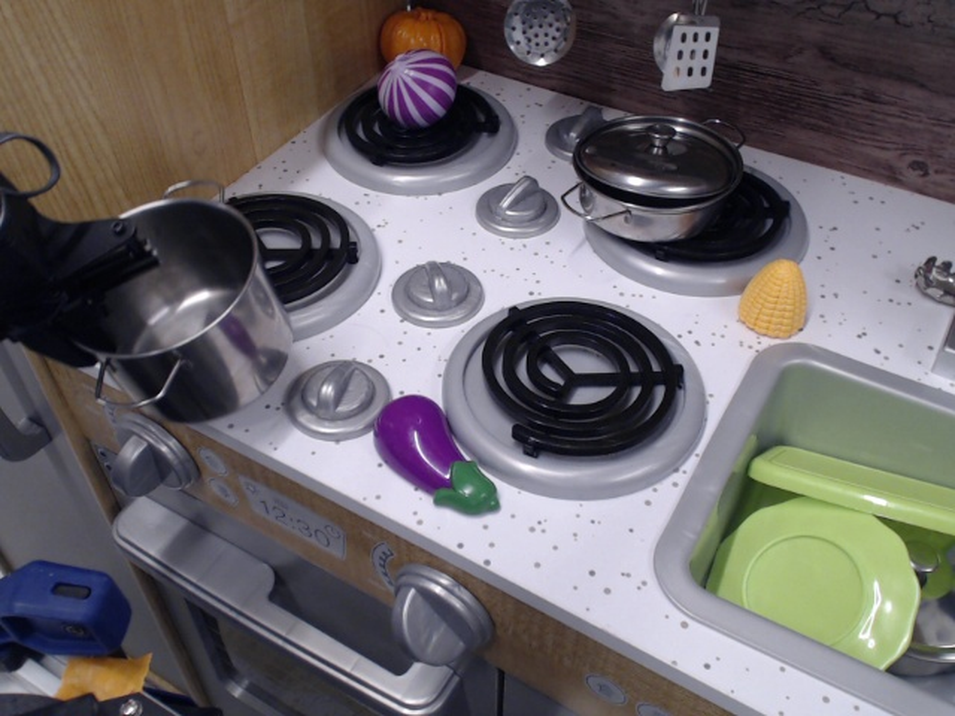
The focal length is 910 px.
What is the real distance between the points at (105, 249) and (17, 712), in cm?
19.5
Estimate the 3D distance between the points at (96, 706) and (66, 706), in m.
0.007
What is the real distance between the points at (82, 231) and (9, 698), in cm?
20.2
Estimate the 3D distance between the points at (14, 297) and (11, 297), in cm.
0.1
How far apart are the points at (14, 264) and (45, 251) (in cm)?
2.5
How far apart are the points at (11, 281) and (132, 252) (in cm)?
5.1
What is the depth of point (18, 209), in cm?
37.8
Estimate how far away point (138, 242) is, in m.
0.401
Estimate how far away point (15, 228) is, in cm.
36.3
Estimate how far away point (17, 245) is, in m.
0.357
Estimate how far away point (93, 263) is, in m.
0.387
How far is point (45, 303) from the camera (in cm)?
40.0
